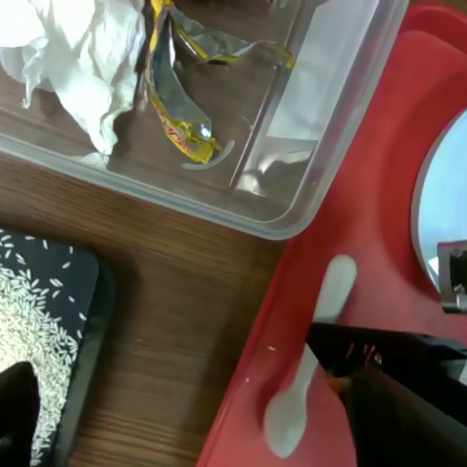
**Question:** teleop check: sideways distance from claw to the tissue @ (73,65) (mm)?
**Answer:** left: 66

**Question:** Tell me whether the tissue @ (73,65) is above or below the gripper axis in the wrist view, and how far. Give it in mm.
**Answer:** up: 55

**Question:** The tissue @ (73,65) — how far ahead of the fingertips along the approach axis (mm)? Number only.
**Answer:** 174

